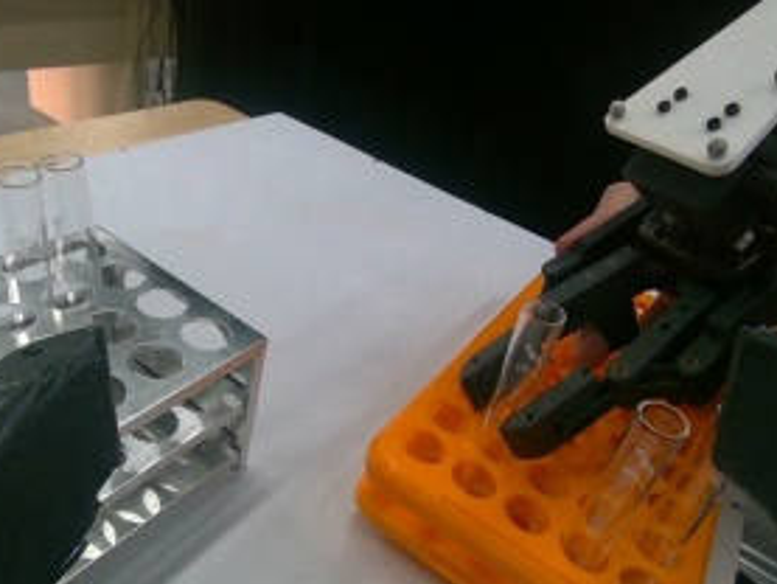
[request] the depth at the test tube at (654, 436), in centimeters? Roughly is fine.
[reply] 17 cm
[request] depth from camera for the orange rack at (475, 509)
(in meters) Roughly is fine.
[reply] 0.22 m
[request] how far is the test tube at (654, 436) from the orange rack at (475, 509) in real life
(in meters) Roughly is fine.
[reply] 0.07 m
